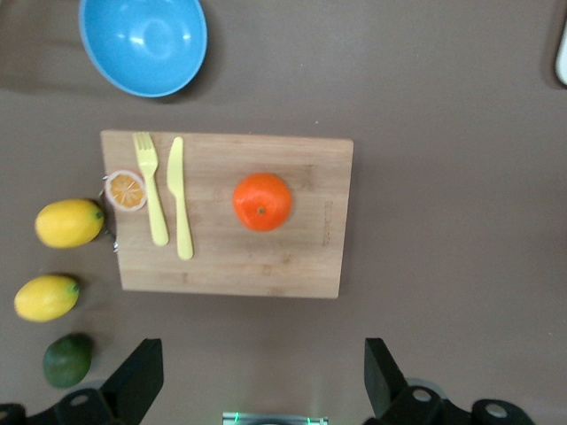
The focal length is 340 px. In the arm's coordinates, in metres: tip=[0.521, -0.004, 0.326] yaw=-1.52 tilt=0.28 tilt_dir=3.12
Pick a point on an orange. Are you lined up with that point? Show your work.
Orange: pixel (262, 198)
Going straight down, the gripper lands at: (281, 183)
Offset right in the image ≈ -0.024 m
Offset up in the image ≈ -0.012 m
Image right, in the arm's axes = (cos(yaw), sin(yaw)) = (cos(-1.52), sin(-1.52)) = (0.051, -0.999)
Image up, in the arm's axes = (-sin(yaw), cos(yaw)) = (0.999, 0.051)
Move = offset right × image right + offset up × image up = -0.024 × (0.051, -0.999) + (-0.012) × (0.999, 0.051) = (-0.013, 0.023) m
Goal = tip + move = (0.521, -0.004) + (-0.013, 0.023) = (0.508, 0.019) m
Distance to move = √((-0.013)² + 0.023²) = 0.026 m
Lined up (within 0.02 m)? 0.026 ≥ 0.02, so no
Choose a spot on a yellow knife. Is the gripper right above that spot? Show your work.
Yellow knife: pixel (175, 185)
Going straight down, the gripper lands at: (281, 183)
Offset right in the image ≈ -0.145 m
Offset up in the image ≈ -0.008 m
Image right, in the arm's axes = (cos(yaw), sin(yaw)) = (cos(-1.52), sin(-1.52)) = (0.051, -0.999)
Image up, in the arm's axes = (-sin(yaw), cos(yaw)) = (0.999, 0.051)
Move = offset right × image right + offset up × image up = -0.145 × (0.051, -0.999) + (-0.008) × (0.999, 0.051) = (-0.015, 0.144) m
Goal = tip + move = (0.521, -0.004) + (-0.015, 0.144) = (0.506, 0.140) m
Distance to move = √((-0.015)² + 0.144²) = 0.145 m
Lined up (within 0.02 m)? 0.145 ≥ 0.02, so no
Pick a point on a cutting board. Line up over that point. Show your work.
Cutting board: pixel (294, 260)
Going straight down, the gripper lands at: (281, 183)
Offset right in the image ≈ 0.014 m
Offset up in the image ≈ -0.126 m
Image right, in the arm's axes = (cos(yaw), sin(yaw)) = (cos(-1.52), sin(-1.52)) = (0.051, -0.999)
Image up, in the arm's axes = (-sin(yaw), cos(yaw)) = (0.999, 0.051)
Move = offset right × image right + offset up × image up = 0.014 × (0.051, -0.999) + (-0.126) × (0.999, 0.051) = (-0.125, -0.020) m
Goal = tip + move = (0.521, -0.004) + (-0.125, -0.020) = (0.396, -0.024) m
Distance to move = √((-0.125)² + (-0.020)²) = 0.127 m
Lined up to begin with (within 0.02 m)? 0.127 ≥ 0.02, so no
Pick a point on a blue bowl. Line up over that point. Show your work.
Blue bowl: pixel (146, 44)
Going straight down, the gripper lands at: (281, 183)
Offset right in the image ≈ -0.161 m
Offset up in the image ≈ 0.167 m
Image right, in the arm's axes = (cos(yaw), sin(yaw)) = (cos(-1.52), sin(-1.52)) = (0.051, -0.999)
Image up, in the arm's axes = (-sin(yaw), cos(yaw)) = (0.999, 0.051)
Move = offset right × image right + offset up × image up = -0.161 × (0.051, -0.999) + 0.167 × (0.999, 0.051) = (0.159, 0.169) m
Goal = tip + move = (0.521, -0.004) + (0.159, 0.169) = (0.680, 0.165) m
Distance to move = √(0.159² + 0.169²) = 0.232 m
Lined up to begin with (within 0.02 m)? 0.232 ≥ 0.02, so no
